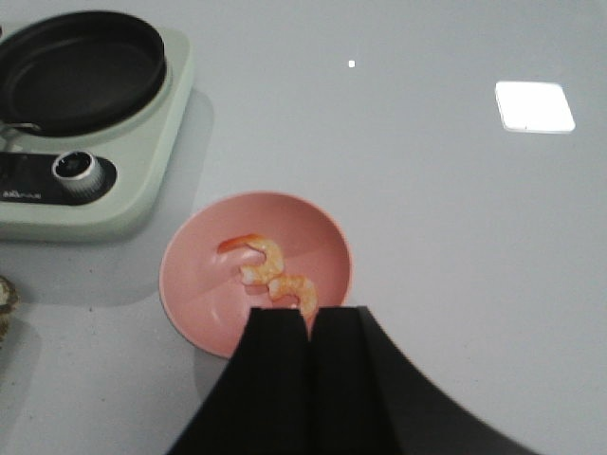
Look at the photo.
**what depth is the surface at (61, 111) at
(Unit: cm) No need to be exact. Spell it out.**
Forty-two centimetres.

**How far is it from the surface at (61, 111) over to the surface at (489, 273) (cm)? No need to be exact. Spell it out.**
Thirty-nine centimetres.

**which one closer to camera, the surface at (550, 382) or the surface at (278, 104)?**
The surface at (550, 382).

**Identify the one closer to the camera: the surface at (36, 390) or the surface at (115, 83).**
The surface at (36, 390).

